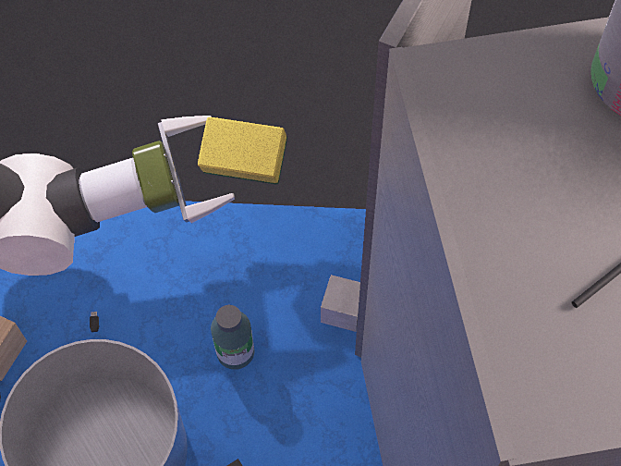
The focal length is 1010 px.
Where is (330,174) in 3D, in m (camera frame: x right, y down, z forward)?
(0.043, -0.127, 2.178)

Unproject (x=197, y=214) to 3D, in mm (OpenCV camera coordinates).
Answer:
(-133, -21, 1178)

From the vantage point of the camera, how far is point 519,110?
70.6 cm

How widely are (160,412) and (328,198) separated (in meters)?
0.986

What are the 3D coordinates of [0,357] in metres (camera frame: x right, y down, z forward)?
(-0.383, 0.153, 1.233)

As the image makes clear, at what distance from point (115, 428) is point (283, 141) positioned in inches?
15.98

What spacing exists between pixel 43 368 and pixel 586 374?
0.736m

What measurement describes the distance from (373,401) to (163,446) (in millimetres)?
261

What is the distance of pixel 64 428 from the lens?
1227 millimetres

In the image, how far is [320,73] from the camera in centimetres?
231.0

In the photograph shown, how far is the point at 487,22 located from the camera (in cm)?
237.6

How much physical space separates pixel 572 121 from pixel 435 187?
111 mm

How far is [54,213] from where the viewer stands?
3.819 feet

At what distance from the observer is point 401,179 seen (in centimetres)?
77.0

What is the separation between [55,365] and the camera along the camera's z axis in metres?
1.182

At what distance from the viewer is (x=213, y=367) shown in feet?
4.159

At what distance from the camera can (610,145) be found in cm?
69.2

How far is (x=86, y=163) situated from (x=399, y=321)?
1.445 metres
